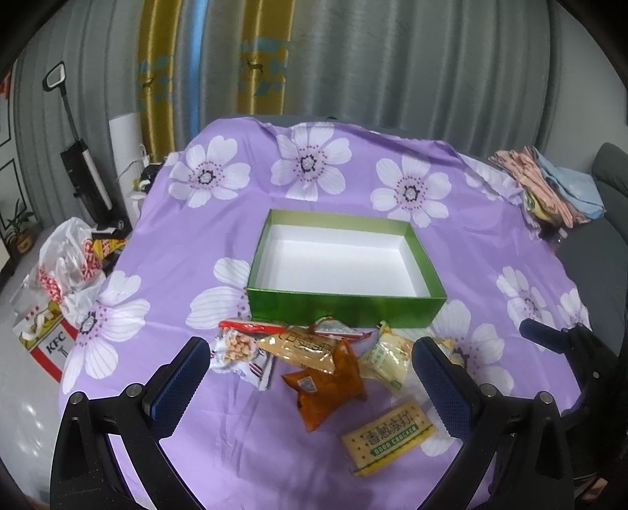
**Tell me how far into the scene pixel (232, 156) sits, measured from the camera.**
About 60 cm.

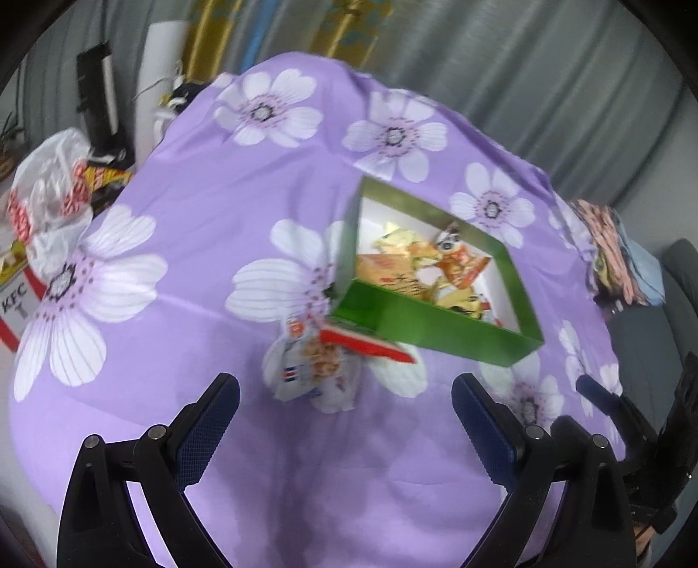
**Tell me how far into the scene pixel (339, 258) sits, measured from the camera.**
About 30 cm.

